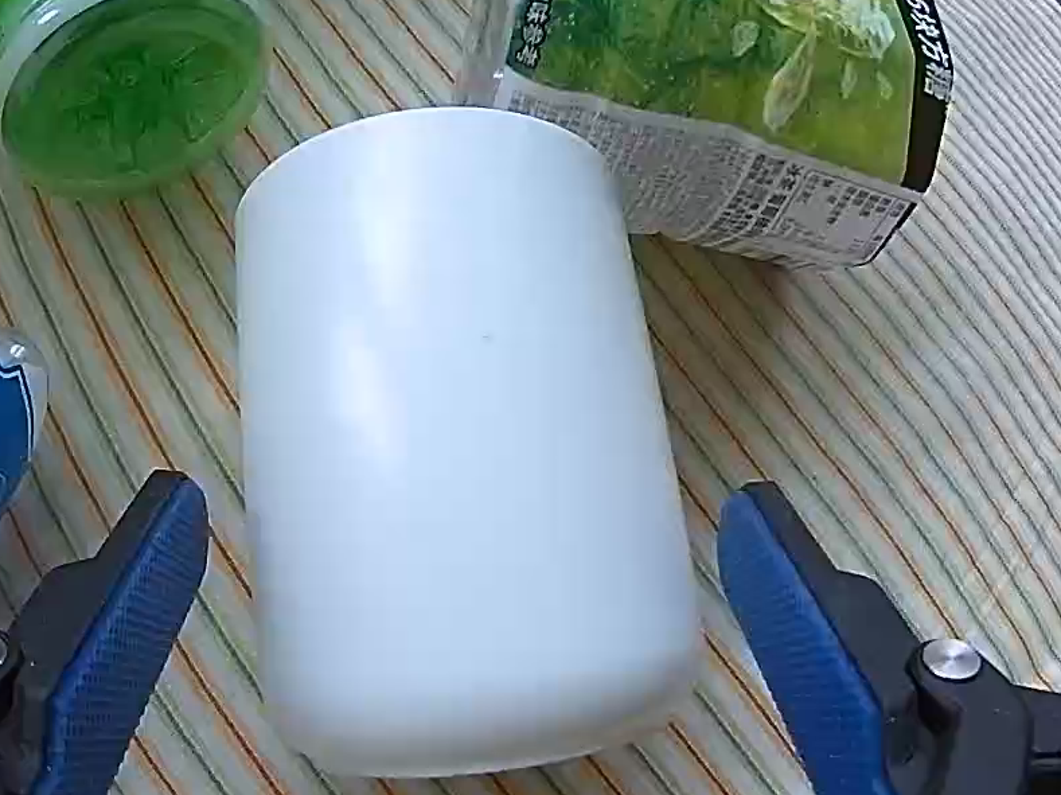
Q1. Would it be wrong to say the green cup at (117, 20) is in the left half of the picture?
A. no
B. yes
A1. A

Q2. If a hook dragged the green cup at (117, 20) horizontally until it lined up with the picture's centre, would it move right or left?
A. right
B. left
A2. A

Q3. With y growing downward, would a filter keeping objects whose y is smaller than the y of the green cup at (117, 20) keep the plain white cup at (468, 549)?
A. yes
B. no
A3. B

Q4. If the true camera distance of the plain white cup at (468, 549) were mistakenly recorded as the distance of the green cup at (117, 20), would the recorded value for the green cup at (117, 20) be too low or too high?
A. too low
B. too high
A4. A

